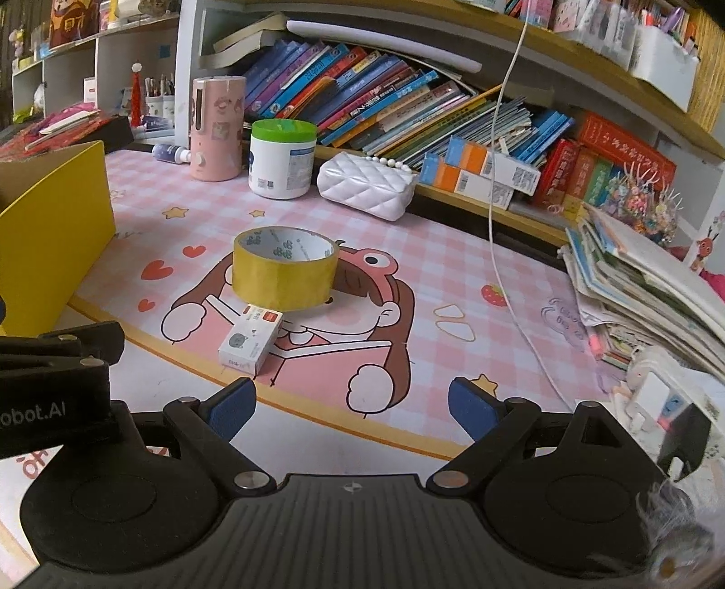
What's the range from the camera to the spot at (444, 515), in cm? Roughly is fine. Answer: 5cm
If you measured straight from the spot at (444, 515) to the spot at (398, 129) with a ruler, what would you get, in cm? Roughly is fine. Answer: 57cm
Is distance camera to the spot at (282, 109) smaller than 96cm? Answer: yes
